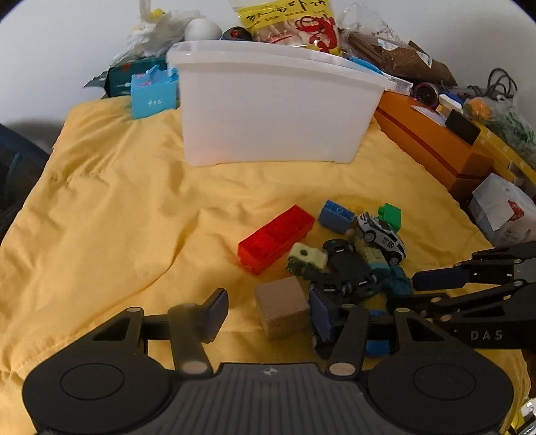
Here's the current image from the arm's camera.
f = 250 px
Should a rope on the yellow cloth @ column 117, row 200 be pulled leftwards to centre it in the frame? no
To get the yellow cloth @ column 117, row 200 out of the picture by the shortest sideways route, do I slide it left or right? left
Pushing it toward the image centre, which direction does the blue card box @ column 152, row 95 go: right or left? right
If pixels are streamed from the bottom row upward, does the red brick @ column 276, row 238 arrive before the brown block @ column 281, row 307? no
Scanning sideways across the image, starting from which edge, right or left, would the blue card box @ column 152, row 95 turn up sooner? left
